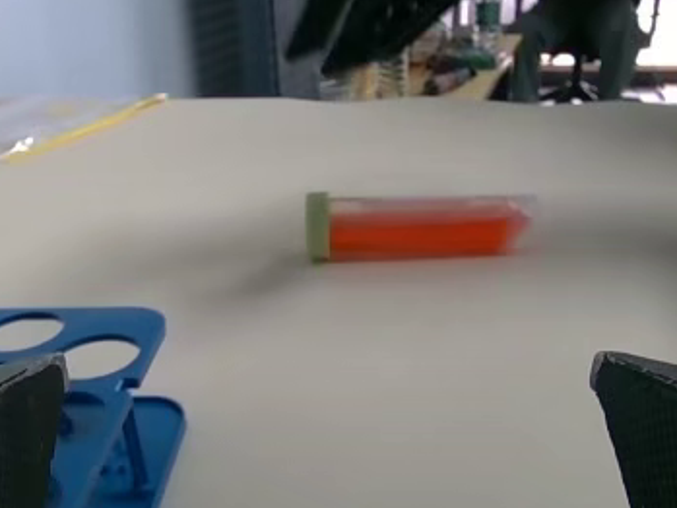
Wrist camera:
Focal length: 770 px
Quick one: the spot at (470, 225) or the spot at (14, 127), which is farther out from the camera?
the spot at (14, 127)
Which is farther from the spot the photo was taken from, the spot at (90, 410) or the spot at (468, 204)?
the spot at (468, 204)
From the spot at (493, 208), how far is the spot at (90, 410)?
24.7 centimeters
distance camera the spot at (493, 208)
39.1 centimeters
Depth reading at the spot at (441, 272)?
37.4 centimeters
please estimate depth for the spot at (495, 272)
37.2 centimeters
